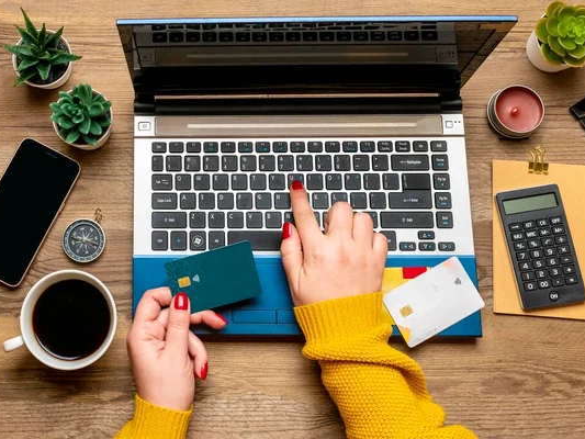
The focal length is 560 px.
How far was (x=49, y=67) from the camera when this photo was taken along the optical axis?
800 millimetres

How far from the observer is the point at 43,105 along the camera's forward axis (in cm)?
83

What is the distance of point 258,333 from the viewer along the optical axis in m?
0.76

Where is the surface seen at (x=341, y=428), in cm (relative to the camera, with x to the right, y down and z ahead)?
(7, 29, 77)

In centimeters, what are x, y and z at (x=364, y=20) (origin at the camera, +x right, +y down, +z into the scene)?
(8, -23, 64)

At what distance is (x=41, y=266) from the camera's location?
79cm

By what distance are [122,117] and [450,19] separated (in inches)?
18.8

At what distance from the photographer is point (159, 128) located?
0.80 metres

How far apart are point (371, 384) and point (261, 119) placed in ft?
1.29

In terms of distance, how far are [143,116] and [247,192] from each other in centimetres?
18

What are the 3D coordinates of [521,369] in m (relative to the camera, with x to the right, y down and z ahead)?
(0.32, 0.21, 0.78)

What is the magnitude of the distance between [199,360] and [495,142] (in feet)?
1.74

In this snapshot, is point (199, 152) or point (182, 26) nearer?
point (182, 26)

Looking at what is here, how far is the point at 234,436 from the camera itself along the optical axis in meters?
0.76

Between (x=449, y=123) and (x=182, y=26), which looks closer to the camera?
(x=182, y=26)

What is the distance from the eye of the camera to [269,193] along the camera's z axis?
2.58ft

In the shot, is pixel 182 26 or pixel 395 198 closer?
pixel 182 26

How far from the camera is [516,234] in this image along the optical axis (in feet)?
2.62

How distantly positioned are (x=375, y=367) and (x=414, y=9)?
542 mm

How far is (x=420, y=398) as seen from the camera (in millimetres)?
746

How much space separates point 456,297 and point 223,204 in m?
0.34
